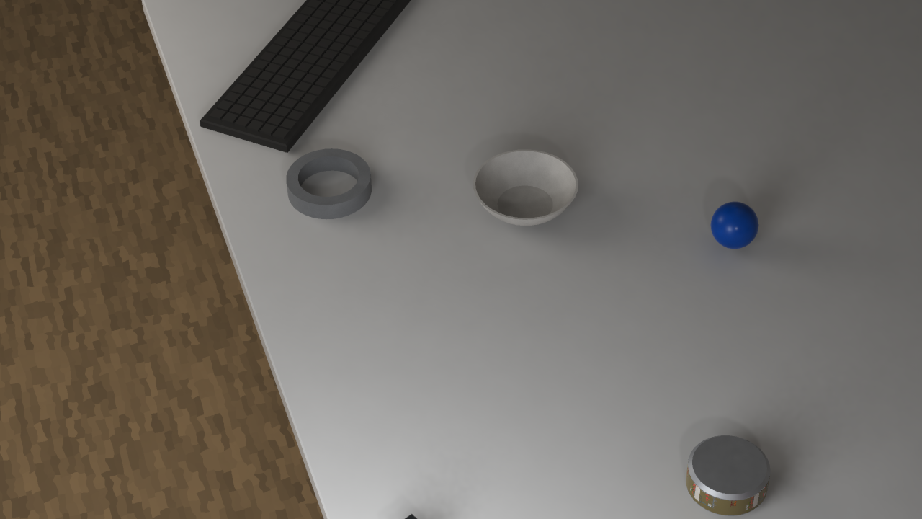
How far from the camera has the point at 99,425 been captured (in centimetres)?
284.4

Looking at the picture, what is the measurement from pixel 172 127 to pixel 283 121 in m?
1.31

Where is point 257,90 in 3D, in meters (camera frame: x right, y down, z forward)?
(-0.270, -0.224, 2.198)

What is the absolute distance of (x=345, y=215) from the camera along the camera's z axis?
2044mm

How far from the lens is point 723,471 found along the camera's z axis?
1.71 m

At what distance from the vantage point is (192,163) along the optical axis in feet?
10.92

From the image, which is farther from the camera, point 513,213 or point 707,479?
point 513,213

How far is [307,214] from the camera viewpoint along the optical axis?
204.5cm

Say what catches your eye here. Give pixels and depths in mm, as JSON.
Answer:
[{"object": "ball", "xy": [734, 225], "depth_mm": 1955}, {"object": "bowl", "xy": [525, 187], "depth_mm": 2073}]

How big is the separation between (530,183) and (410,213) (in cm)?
15.7

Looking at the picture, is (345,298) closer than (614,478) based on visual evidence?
No

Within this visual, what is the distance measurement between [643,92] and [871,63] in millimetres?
319

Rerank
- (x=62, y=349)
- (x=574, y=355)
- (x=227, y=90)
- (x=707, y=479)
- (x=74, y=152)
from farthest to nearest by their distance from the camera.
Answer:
(x=74, y=152)
(x=62, y=349)
(x=227, y=90)
(x=574, y=355)
(x=707, y=479)

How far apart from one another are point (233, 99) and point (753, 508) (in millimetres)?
899

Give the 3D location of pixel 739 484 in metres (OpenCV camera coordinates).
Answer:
(0.285, 0.230, 1.698)

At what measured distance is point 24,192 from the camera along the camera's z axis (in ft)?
10.74

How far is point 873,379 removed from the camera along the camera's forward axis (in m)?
1.84

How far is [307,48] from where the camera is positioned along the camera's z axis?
2.26 m
